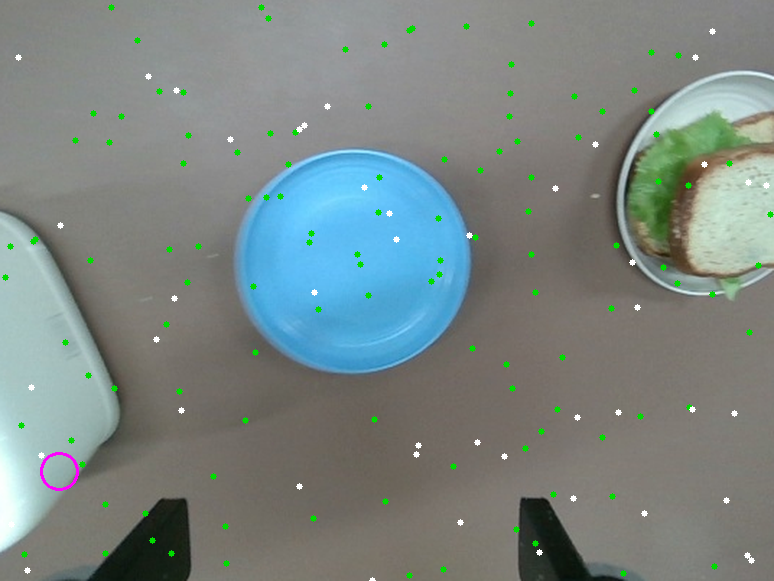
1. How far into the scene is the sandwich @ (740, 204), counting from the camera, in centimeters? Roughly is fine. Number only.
46
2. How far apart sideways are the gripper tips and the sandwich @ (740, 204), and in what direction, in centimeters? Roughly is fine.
30 to the right
